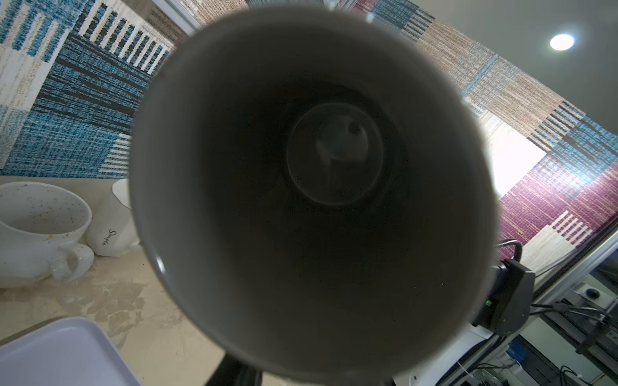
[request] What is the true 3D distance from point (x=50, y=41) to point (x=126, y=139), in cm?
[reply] That's roughly 22 centimeters.
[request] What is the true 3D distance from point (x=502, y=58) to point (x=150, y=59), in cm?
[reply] That's roughly 96 centimeters.
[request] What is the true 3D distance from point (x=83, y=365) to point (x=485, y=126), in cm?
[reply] That's roughly 101 centimeters.
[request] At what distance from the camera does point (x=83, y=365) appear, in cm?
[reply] Close to 25 centimeters.
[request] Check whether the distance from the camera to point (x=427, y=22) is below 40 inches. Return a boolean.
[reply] True
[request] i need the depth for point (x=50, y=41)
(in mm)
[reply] Roughly 322 millimeters from the viewpoint.
